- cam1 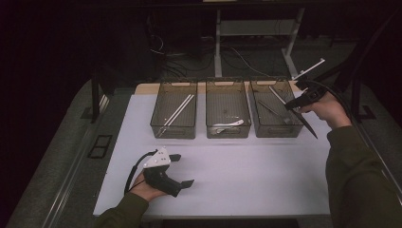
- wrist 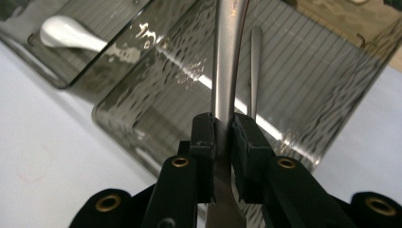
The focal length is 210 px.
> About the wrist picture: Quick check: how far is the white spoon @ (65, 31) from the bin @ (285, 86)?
26.1 centimetres
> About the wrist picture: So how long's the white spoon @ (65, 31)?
6.1 centimetres
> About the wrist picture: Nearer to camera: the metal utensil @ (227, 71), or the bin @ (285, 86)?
the metal utensil
